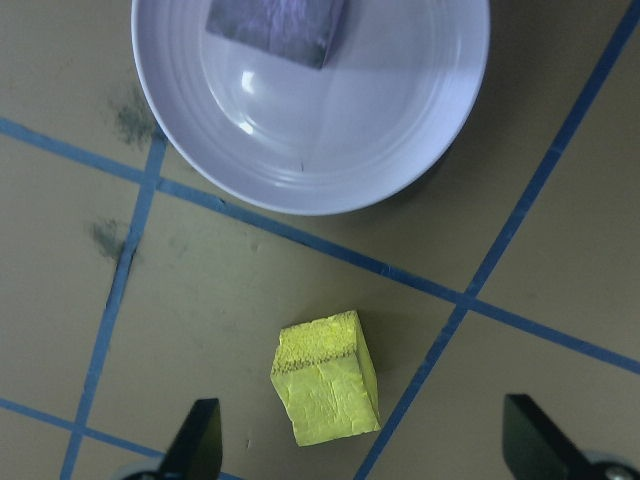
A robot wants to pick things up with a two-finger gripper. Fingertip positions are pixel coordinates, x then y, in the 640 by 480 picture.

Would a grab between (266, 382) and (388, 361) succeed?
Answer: Yes

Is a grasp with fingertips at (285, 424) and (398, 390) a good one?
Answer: Yes

